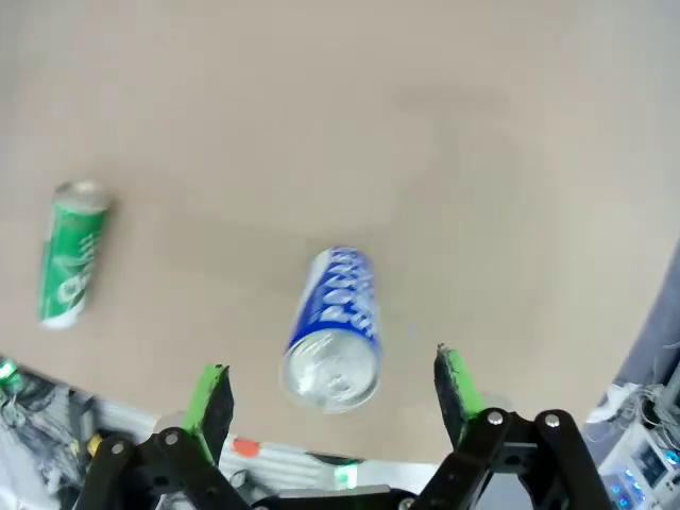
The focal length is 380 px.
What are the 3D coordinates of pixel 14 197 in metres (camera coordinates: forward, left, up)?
(0.302, 0.352, 0.070)

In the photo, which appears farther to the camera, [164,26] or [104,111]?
[104,111]

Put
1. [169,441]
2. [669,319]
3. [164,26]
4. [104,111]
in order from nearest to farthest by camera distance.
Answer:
[169,441] → [164,26] → [104,111] → [669,319]

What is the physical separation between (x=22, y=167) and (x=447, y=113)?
0.413 metres

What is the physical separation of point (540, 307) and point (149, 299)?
1.223 ft

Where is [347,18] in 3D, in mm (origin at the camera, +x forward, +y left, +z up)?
(249, -5, 184)

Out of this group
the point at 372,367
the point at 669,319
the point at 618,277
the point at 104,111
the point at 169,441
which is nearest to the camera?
the point at 169,441

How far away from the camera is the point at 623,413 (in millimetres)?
1447

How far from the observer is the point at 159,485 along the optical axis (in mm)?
88

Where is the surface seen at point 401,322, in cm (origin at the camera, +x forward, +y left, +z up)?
(33.5, -5.4, -5.4)

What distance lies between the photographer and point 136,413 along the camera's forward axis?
1.840 feet

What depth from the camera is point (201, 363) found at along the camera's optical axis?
35.8cm

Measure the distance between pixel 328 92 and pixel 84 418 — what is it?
2.144ft

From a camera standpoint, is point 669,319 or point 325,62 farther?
point 669,319

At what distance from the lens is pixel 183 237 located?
313 millimetres

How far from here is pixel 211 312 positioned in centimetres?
33.7

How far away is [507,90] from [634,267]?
22.6 centimetres

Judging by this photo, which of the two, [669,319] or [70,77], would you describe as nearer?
[70,77]

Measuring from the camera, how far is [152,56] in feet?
0.853

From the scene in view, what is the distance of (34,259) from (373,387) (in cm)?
38.1

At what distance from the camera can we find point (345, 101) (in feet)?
0.894

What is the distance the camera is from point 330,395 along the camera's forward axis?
7.99 inches
